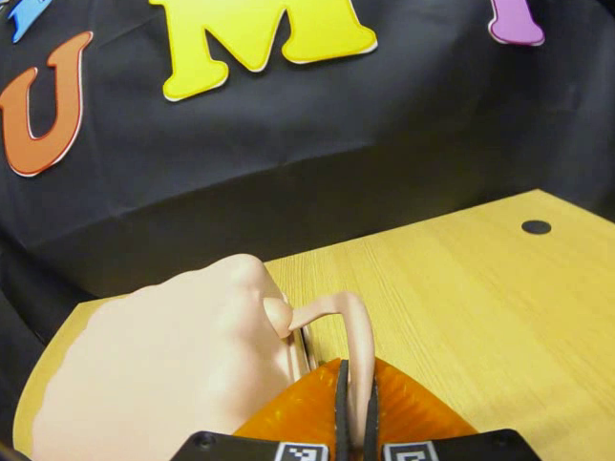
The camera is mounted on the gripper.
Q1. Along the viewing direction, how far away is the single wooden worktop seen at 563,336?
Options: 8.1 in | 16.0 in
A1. 8.1 in

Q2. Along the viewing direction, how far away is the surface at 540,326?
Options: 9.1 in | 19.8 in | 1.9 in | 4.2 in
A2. 9.1 in

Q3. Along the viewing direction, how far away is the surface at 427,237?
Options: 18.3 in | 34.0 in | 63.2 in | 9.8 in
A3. 18.3 in

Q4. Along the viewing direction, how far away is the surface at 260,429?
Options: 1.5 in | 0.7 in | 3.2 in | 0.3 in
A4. 3.2 in

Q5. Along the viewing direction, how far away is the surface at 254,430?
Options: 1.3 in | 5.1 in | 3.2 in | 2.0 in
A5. 3.2 in

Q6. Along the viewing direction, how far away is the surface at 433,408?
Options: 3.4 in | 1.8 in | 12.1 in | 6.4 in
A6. 3.4 in

